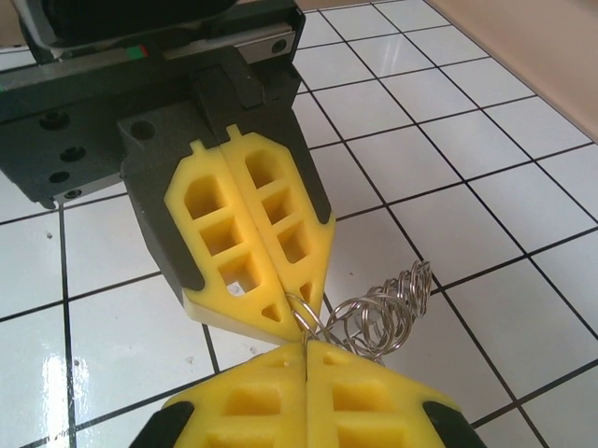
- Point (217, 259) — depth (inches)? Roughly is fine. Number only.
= 4
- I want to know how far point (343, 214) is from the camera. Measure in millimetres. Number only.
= 366
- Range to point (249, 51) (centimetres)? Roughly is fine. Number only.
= 12
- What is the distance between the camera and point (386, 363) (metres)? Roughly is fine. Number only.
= 0.28
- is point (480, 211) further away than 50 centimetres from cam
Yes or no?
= No
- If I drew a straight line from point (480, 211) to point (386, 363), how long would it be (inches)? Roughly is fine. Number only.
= 8
